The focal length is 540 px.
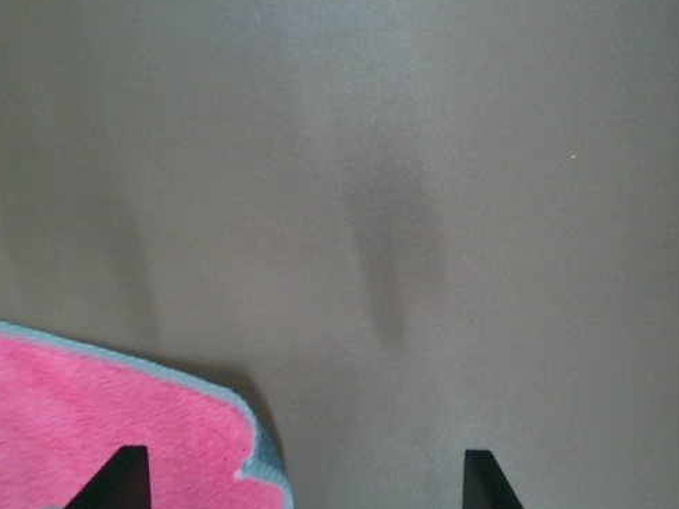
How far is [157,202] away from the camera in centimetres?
20.0

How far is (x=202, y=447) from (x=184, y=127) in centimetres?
12.2

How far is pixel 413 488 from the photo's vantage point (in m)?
0.21

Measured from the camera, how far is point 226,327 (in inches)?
8.03

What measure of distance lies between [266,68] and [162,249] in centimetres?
7.7

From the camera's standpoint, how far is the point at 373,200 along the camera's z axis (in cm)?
20.1

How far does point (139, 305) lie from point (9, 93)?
8.9 cm

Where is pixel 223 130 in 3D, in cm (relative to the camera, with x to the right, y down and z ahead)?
(-4.2, -4.5, 19.9)

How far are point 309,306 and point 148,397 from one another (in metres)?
0.07

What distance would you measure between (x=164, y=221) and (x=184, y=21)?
0.07m

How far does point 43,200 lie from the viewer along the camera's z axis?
20.0cm

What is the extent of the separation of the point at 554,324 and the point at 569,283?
17 mm

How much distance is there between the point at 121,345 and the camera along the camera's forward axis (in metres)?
0.20

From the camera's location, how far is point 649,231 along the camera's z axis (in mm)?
202

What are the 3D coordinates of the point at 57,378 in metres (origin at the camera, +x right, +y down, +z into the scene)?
(-0.108, 0.048, 0.204)

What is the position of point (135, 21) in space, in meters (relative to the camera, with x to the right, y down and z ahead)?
(-0.073, -0.083, 0.196)

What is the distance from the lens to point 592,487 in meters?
0.21

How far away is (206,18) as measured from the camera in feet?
0.64
